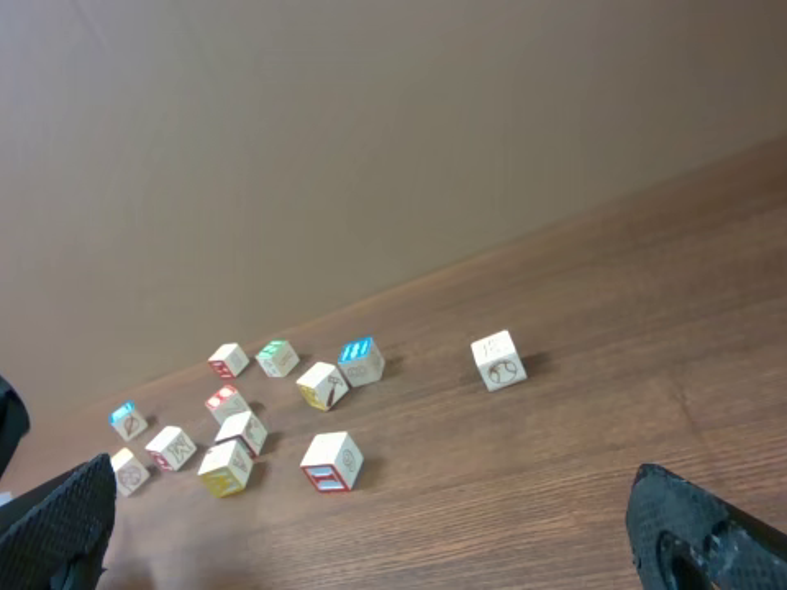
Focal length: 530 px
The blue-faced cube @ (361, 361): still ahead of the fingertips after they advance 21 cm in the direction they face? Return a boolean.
True
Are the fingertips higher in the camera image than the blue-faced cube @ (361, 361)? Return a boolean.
False.
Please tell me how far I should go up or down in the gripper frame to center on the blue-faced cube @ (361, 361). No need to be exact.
For the arm to point straight at the blue-faced cube @ (361, 361), its up/down shift in the tool frame is 18 cm down.
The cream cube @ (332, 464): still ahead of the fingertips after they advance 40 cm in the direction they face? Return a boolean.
False
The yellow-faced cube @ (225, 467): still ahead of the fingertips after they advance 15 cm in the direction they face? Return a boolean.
True
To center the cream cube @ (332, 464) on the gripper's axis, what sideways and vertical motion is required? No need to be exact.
The alignment correction needed for the cream cube @ (332, 464) in the gripper frame is 3 cm to the left and 19 cm down.
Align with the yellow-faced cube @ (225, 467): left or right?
Should be left.
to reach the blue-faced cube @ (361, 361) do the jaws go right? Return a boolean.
False
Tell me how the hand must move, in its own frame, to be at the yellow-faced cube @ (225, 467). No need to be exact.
Measured from the fingertips in the gripper frame, the yellow-faced cube @ (225, 467) lies 12 cm to the left, 23 cm down and 25 cm forward.
